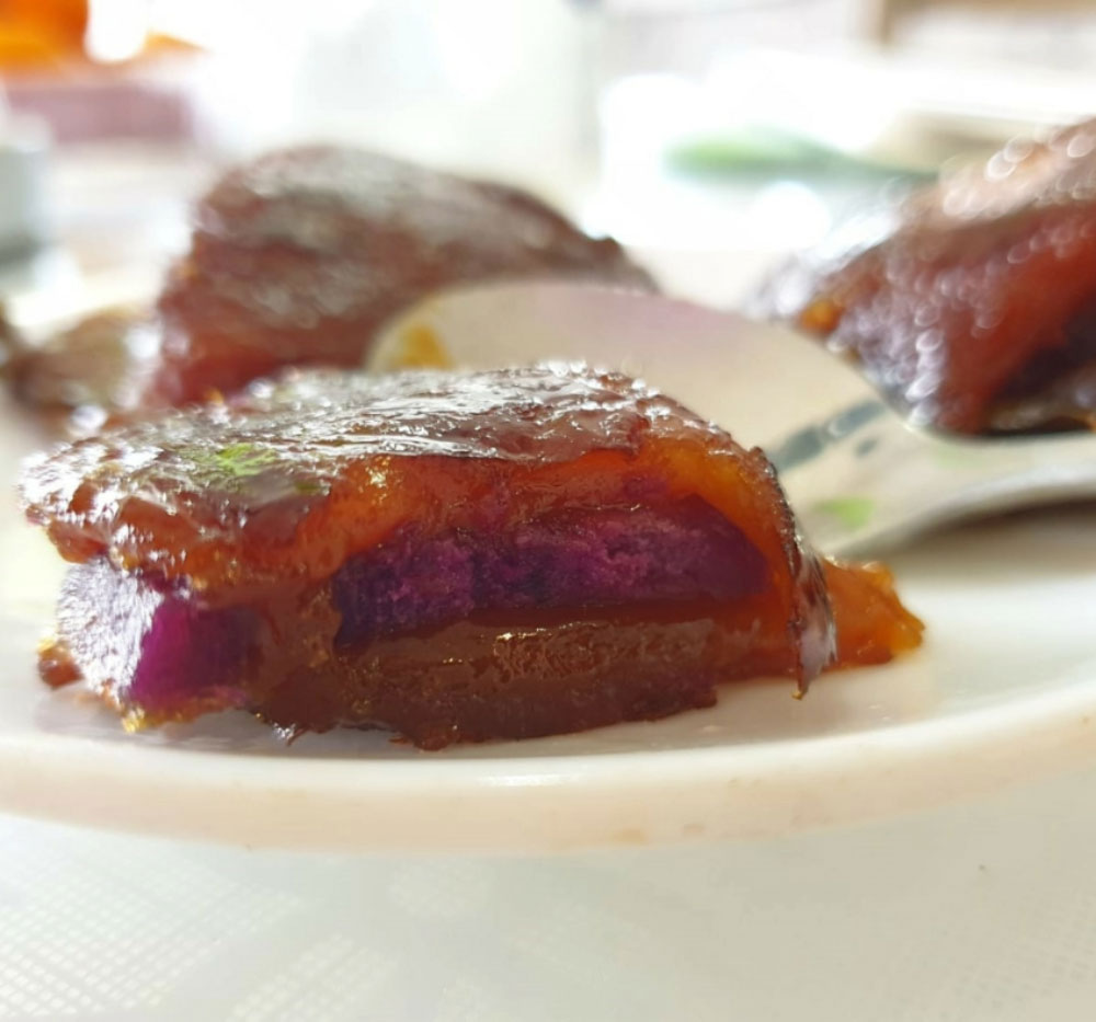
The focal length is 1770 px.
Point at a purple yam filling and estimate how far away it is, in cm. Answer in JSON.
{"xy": [403, 597], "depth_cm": 14.3}
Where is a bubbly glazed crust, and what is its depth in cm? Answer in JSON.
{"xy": [436, 555], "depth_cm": 14.3}
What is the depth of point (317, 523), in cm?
13.7
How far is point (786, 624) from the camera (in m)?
0.15
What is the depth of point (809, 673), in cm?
14.5
